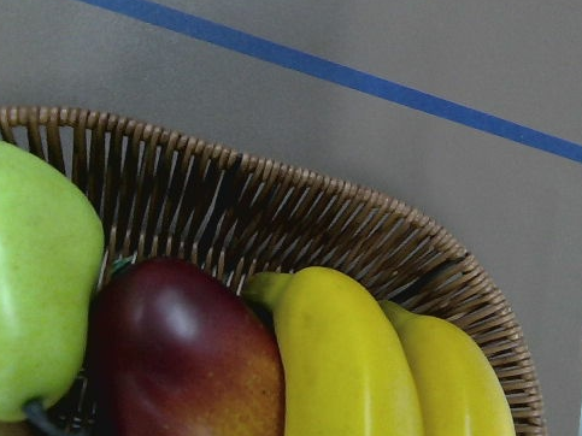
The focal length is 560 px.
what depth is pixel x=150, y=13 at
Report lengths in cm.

25.1

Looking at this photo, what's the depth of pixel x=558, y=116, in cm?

31.7

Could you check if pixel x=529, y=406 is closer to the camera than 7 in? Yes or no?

No.

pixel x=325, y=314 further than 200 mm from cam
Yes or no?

No.

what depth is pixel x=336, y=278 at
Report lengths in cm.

17.5

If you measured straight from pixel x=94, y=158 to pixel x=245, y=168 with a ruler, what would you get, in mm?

57

